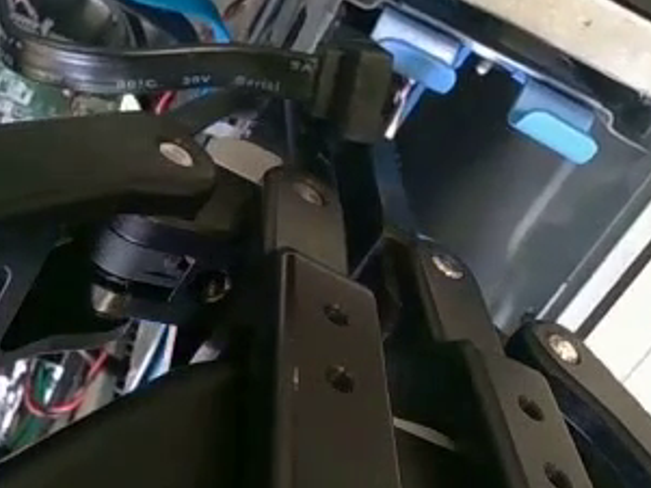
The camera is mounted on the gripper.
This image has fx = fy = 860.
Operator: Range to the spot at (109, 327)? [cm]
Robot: That's 10.8cm.
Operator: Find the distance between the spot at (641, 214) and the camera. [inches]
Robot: Depth: 6.3in.
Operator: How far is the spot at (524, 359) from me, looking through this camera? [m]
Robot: It's roughly 0.119m from the lens.
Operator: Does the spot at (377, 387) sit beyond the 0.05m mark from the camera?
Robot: Yes
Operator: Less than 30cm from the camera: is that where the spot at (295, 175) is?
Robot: Yes
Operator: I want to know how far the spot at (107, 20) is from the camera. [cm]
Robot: The camera is 28.7cm from the spot at (107, 20).
